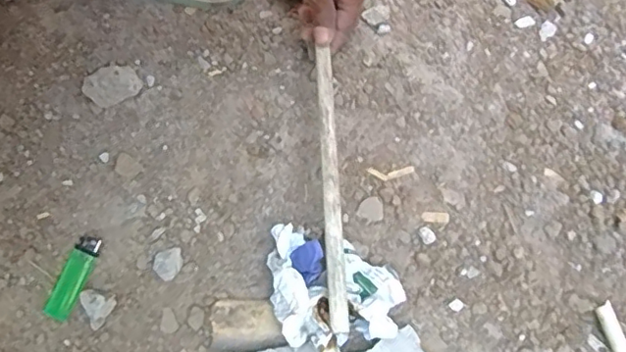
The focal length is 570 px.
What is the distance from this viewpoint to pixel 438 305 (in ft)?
1.930

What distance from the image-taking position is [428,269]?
59.5cm

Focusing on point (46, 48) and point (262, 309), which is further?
point (46, 48)

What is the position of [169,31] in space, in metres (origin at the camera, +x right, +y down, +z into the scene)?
(-0.161, -0.162, 0.617)

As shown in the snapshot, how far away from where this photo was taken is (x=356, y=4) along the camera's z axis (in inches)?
21.94

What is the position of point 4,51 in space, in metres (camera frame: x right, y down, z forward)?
(-0.340, -0.138, 0.603)

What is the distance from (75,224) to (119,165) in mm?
74

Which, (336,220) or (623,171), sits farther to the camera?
(623,171)

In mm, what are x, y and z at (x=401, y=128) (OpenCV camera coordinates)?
(96, -54, 626)

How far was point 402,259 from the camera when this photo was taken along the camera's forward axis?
0.593 m

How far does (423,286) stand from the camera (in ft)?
1.938

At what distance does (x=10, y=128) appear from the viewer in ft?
1.895

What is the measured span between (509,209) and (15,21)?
1.912 feet

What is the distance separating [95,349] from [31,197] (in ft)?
0.539

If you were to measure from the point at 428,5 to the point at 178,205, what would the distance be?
1.245 ft

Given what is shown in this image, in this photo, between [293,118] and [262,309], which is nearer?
[262,309]

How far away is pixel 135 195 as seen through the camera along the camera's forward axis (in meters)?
0.576

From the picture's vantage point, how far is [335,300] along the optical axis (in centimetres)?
49.5

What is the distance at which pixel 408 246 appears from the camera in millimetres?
598

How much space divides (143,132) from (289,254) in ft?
0.664

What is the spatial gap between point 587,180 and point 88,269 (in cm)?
52.7
